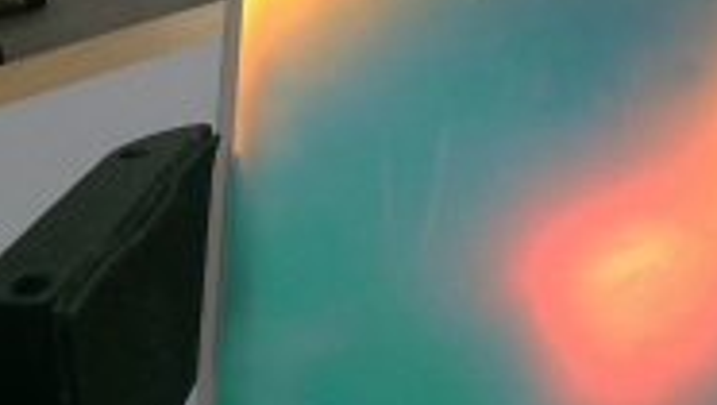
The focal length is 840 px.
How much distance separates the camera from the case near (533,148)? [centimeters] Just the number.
8.4
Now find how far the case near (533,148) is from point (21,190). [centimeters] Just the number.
30.5
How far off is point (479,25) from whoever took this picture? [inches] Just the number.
3.5
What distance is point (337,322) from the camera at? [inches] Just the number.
3.3
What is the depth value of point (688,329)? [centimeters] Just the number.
7.9
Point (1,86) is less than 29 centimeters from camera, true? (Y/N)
N.
